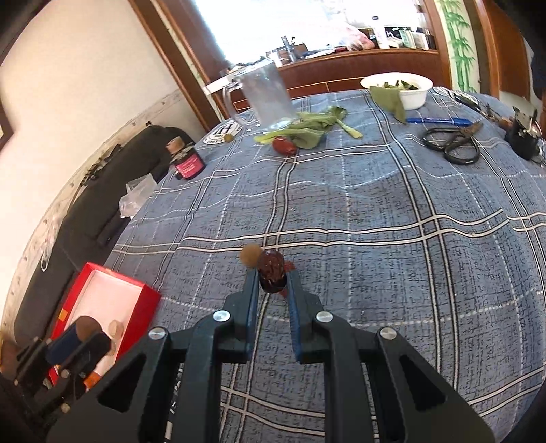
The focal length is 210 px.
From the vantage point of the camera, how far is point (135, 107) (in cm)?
106.8

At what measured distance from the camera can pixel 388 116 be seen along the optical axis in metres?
0.289

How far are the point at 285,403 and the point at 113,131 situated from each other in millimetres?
1548

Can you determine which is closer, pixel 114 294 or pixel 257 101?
pixel 114 294

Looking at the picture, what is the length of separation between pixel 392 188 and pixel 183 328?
0.830 ft

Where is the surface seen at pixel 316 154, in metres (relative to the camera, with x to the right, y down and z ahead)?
(0.067, -0.102, 0.287)

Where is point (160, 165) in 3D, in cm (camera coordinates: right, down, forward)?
(-64.4, -35.0, 107.3)

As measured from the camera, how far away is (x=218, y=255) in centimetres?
22.7

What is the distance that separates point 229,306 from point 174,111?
1681mm

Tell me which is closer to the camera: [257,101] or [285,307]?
[285,307]

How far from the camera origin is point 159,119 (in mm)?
1233

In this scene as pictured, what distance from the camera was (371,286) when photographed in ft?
0.463

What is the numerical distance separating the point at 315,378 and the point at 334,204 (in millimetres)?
161

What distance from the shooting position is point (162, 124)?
4.131ft

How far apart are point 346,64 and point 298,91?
26.1 cm

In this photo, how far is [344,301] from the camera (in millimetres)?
143

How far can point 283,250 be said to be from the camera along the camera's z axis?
0.646ft

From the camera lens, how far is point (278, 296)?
0.168 meters

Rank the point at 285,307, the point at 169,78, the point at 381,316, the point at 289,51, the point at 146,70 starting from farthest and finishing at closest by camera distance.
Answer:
1. the point at 169,78
2. the point at 146,70
3. the point at 289,51
4. the point at 285,307
5. the point at 381,316

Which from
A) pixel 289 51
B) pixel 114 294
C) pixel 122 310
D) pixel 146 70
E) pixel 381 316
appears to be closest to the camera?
pixel 381 316

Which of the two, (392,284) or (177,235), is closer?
(392,284)

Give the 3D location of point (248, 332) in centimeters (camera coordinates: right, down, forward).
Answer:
(-0.8, 4.1, 7.3)

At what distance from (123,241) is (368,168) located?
0.440 m
